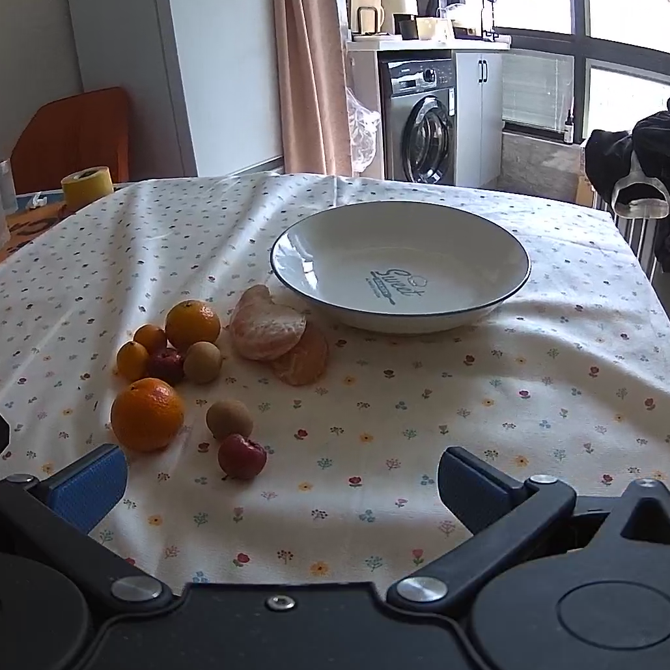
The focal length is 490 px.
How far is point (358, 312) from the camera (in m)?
0.30
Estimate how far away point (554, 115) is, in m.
2.33
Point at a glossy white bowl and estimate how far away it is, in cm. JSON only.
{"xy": [390, 267], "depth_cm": 41.4}
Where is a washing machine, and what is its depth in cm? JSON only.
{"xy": [416, 88], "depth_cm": 174.2}
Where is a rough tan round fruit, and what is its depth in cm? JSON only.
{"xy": [228, 418], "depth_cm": 26.4}
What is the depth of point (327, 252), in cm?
43.0
